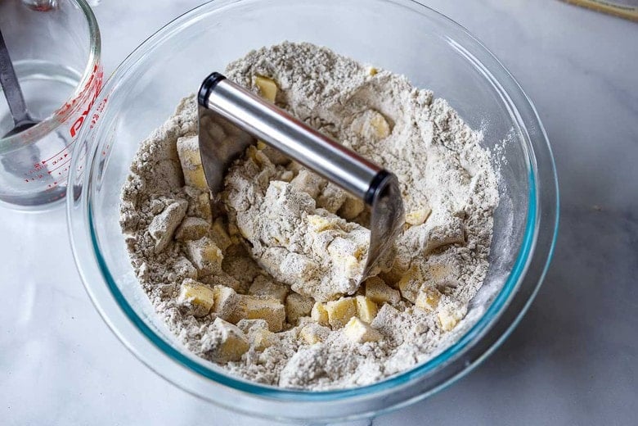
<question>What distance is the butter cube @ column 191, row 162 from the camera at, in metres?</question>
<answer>0.560 metres.</answer>
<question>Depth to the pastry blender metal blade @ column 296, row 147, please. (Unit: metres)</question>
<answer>0.495 metres.</answer>
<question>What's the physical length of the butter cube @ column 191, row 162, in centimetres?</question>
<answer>2.9 centimetres.</answer>
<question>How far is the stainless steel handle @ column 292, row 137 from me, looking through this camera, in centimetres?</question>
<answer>49.7 centimetres.</answer>
